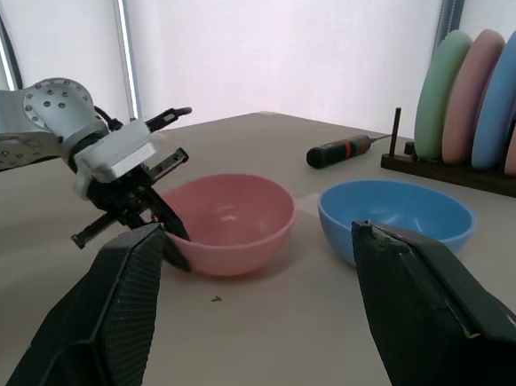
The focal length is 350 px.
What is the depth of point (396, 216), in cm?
36.7
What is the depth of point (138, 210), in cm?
32.5
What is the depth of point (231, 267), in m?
0.293
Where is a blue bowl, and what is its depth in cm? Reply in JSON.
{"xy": [422, 209], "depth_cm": 36.5}
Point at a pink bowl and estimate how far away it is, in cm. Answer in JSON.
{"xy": [236, 216], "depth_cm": 40.0}
